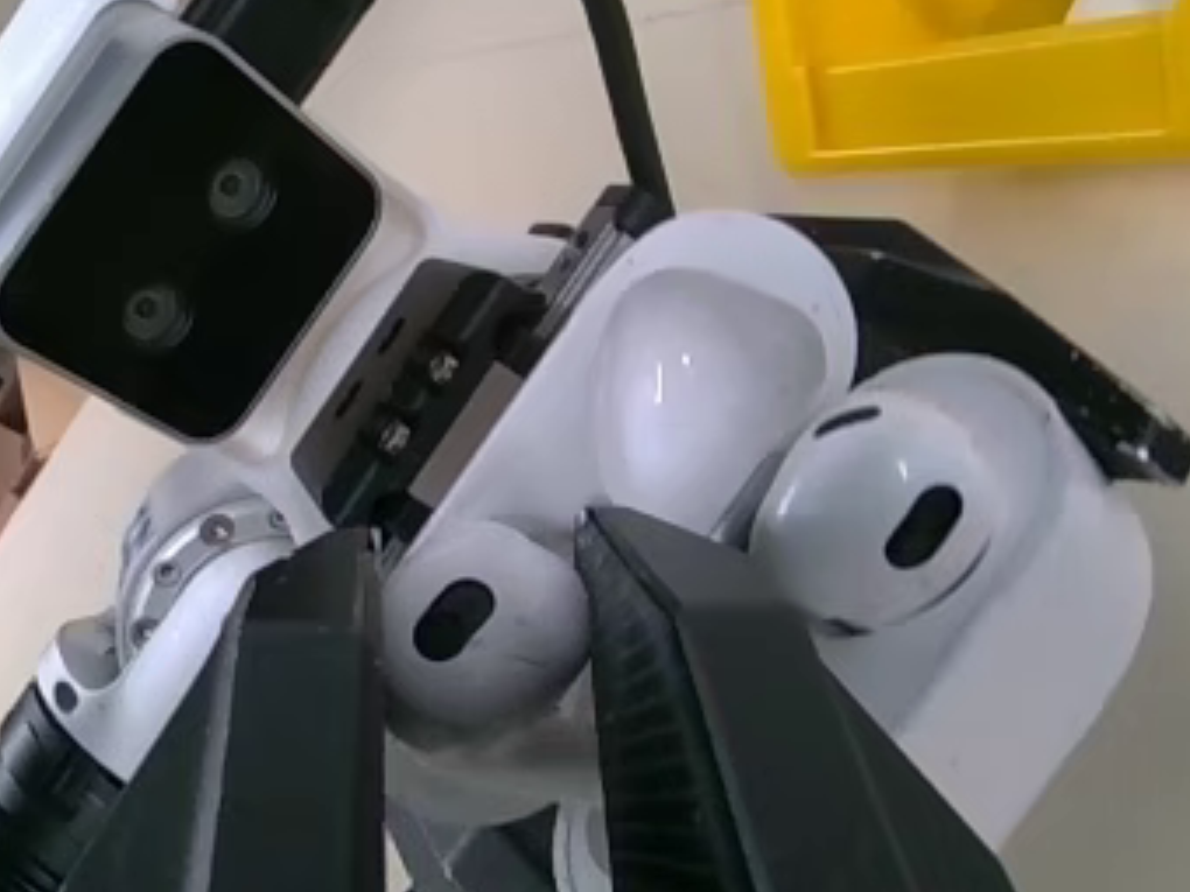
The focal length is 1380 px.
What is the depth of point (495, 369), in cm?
17.8
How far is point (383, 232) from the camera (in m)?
0.188
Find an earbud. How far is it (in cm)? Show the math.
Position in the image: (887, 508)
Endpoints: (805, 437), (954, 586)
Apparent size = √((954 - 805)² + (586 - 437)²) = 211 px
Actual size ≈ 1.7 cm
Distance from the camera = focal length · actual size / apparent size = 1380 · 1.7 / 211 = 11.1 cm
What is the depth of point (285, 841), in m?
0.065
